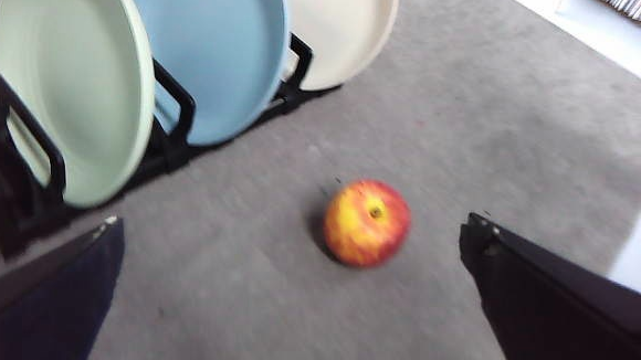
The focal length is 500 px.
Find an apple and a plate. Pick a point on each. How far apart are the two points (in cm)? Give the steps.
Apple: pixel (367, 221), depth ≈ 41.8 cm
Plate: pixel (72, 53), depth ≈ 41.9 cm
Difference across the image ≈ 28.3 cm
Depth difference = 41.9 - 41.8 = 0.1 cm
Total distance = sqrt(difference across the image^2 + depth difference^2) = sqrt(28.3^2 + 0.1^2) = 28.3 cm
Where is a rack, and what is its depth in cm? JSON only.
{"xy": [25, 210], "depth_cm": 40.6}
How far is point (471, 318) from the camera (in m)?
0.447
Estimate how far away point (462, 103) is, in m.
0.663
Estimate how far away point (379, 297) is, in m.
0.439
